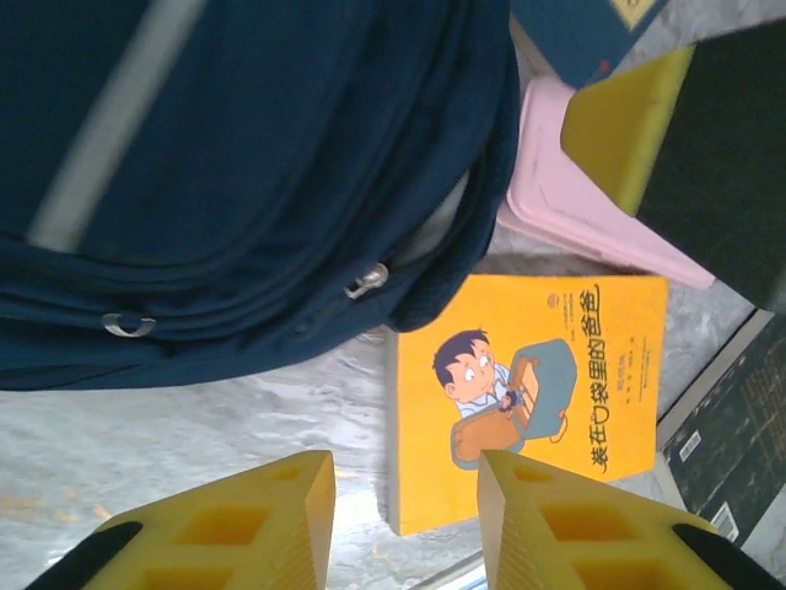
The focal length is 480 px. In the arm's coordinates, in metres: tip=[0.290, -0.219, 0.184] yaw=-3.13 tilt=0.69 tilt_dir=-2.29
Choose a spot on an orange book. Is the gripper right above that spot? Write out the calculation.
Orange book: at (540, 381)
Where the gripper would land: (239, 377)
Offset right in the image: about 0.180 m
Offset up in the image: about -0.012 m
Image right, in the arm's axes = (cos(yaw), sin(yaw)) = (cos(-3.13), sin(-3.13)) = (-1.000, -0.012)
Image up, in the arm's axes = (-sin(yaw), cos(yaw)) = (0.012, -1.000)
Move = offset right * image right + offset up * image up = 0.180 * (-1.000, -0.012) + (-0.012) * (0.012, -1.000) = (-0.180, 0.010) m
Target = tip + move = (0.290, -0.219) + (-0.180, 0.010) = (0.110, -0.209) m
Length of the move = sqrt((-0.180)^2 + 0.010^2) = 0.180 m
Lined up (within 0.02 m)? 0.180 >= 0.02, so no
